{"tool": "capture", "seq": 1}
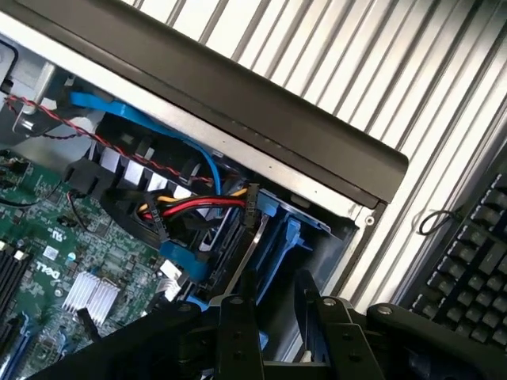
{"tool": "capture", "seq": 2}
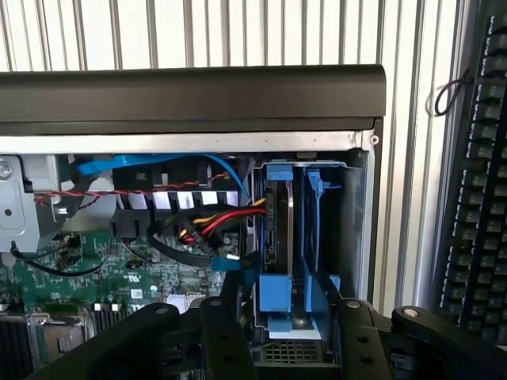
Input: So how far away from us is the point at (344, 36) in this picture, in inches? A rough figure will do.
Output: 13 in
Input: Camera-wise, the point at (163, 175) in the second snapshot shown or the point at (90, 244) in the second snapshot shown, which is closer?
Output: the point at (163, 175) in the second snapshot shown
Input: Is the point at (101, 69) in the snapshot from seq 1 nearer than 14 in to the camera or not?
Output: yes
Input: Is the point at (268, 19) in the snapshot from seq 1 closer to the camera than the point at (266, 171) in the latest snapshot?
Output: no
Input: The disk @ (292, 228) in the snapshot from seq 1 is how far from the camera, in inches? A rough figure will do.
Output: 8 in
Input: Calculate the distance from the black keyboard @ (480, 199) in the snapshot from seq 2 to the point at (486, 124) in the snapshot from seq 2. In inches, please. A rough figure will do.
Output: 3 in
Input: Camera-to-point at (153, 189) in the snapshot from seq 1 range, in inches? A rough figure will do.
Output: 10 in
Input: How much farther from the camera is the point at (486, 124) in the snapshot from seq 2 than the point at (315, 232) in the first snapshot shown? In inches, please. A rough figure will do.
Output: 3 in
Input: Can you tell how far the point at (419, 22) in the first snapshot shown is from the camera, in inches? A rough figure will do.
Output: 13 in
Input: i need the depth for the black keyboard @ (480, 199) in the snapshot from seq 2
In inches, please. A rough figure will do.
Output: 12 in
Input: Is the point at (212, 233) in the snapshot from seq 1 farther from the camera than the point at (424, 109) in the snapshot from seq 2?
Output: no
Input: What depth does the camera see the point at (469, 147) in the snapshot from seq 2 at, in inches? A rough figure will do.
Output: 13 in
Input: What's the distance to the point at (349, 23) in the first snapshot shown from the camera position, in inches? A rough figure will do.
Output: 13 in
